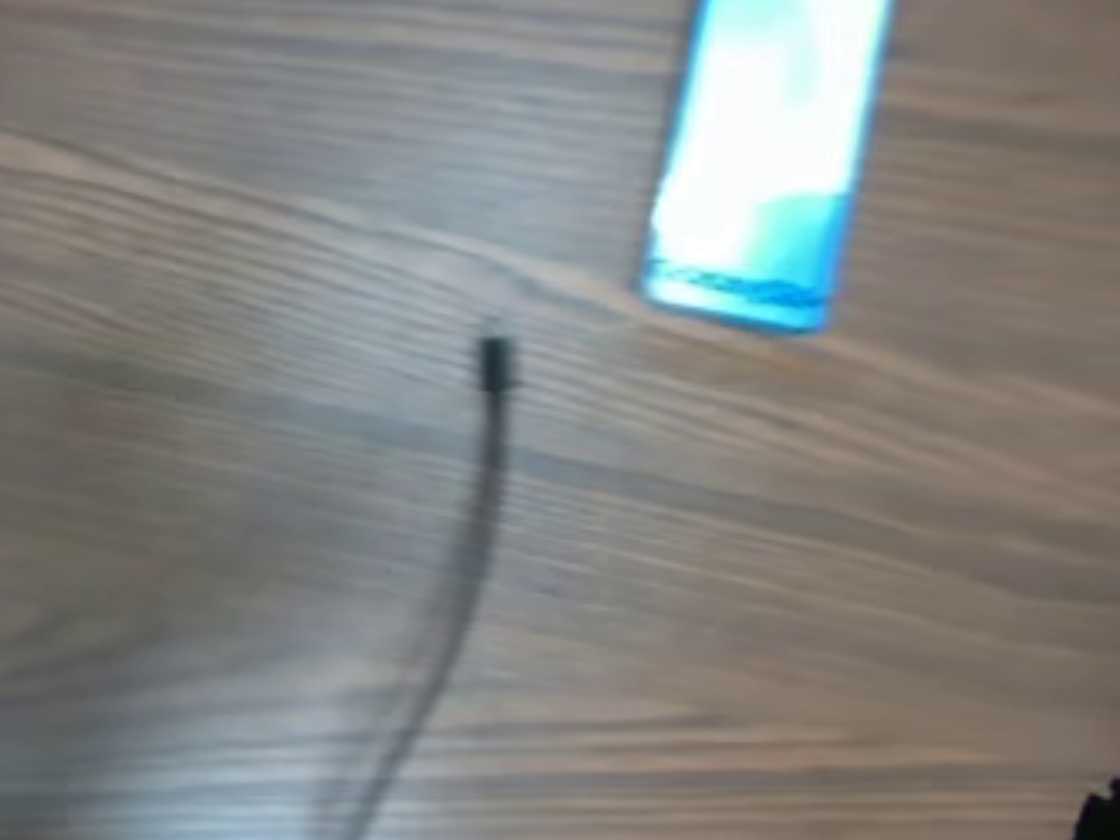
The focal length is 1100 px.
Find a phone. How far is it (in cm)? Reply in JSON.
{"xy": [750, 217], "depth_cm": 42.2}
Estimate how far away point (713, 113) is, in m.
0.415
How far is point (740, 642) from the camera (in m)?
0.451
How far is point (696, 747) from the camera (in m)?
0.452
